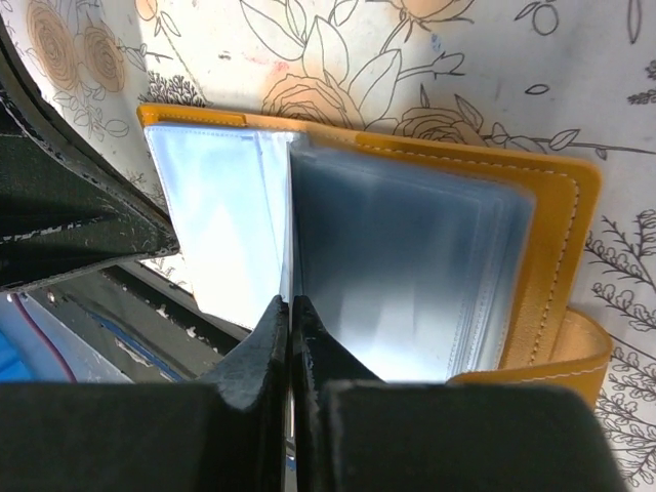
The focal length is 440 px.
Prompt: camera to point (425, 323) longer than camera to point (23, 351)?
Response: No.

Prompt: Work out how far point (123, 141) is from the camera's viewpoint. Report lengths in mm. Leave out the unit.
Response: 201

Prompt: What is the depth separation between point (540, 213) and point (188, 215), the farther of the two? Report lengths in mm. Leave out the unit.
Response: 69

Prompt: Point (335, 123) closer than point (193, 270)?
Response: Yes.

